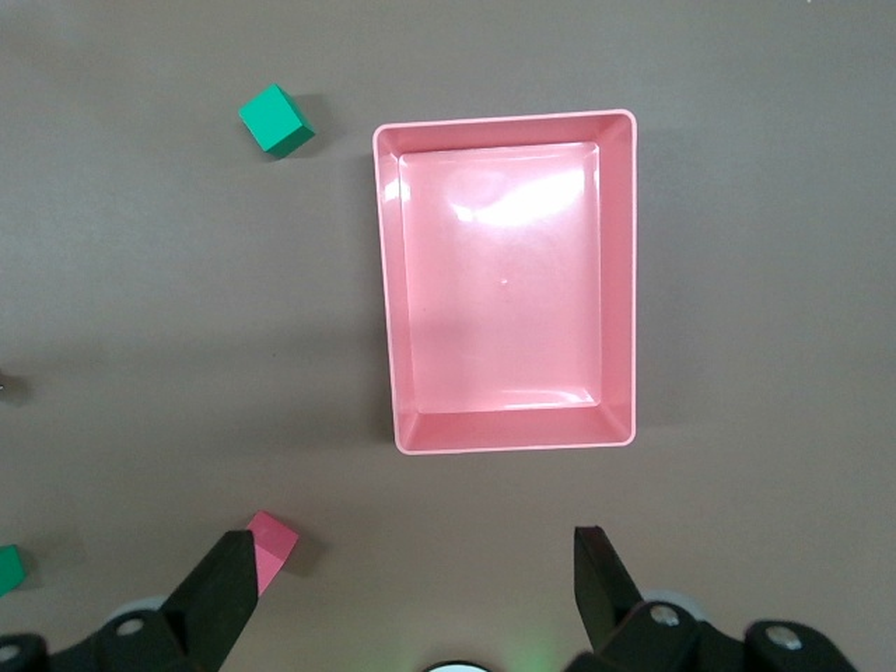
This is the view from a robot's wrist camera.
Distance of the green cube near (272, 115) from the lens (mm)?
545 mm.
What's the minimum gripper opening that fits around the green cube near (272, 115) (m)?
0.053 m.
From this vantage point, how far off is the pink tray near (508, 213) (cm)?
60.1 cm.
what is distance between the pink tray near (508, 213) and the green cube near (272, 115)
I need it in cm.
26.6 cm.
